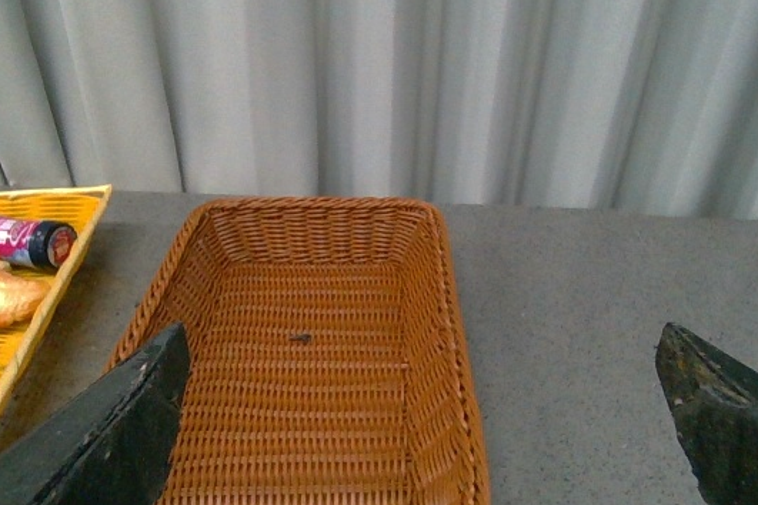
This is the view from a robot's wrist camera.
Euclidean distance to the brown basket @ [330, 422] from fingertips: 13 inches
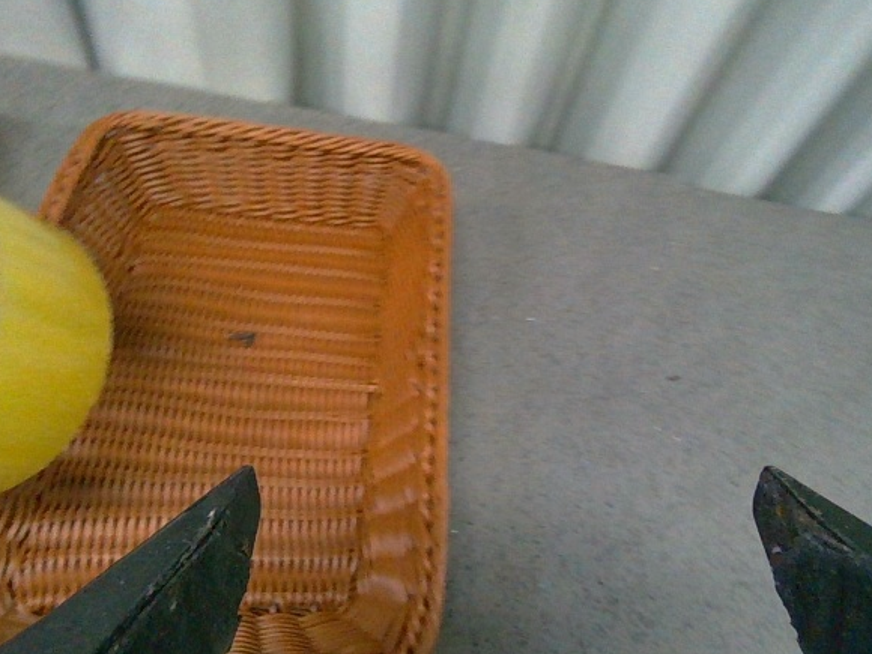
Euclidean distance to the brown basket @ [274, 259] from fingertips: 14 inches
